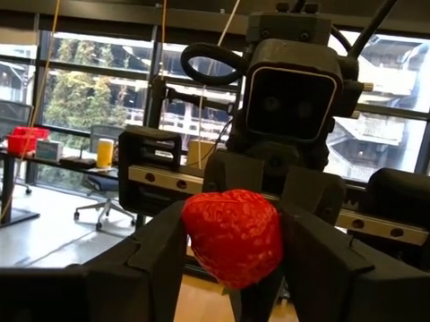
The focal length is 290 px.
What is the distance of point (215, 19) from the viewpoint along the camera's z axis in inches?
120.66

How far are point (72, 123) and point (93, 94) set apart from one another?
0.446 metres

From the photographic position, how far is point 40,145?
2.114 metres

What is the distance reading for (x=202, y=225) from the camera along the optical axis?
9.3 centimetres

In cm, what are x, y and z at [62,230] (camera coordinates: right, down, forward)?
(-145.1, 66.7, 268.5)

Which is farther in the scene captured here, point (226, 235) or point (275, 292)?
point (275, 292)

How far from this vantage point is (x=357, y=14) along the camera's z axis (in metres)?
2.833

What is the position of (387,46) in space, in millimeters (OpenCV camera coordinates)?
(1795, -1200, 3058)

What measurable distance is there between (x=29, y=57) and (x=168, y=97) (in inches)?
128.91

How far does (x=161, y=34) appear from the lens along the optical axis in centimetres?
325.0

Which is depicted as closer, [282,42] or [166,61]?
[282,42]

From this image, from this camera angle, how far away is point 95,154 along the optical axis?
251.9 cm

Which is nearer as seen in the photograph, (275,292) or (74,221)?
(275,292)

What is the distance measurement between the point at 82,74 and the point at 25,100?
2.722 feet

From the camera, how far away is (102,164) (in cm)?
215.1

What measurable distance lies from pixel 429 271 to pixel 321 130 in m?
0.099

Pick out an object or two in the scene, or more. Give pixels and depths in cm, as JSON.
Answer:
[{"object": "berry", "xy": [231, 234], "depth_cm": 9.1}]

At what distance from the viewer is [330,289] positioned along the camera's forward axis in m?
0.067
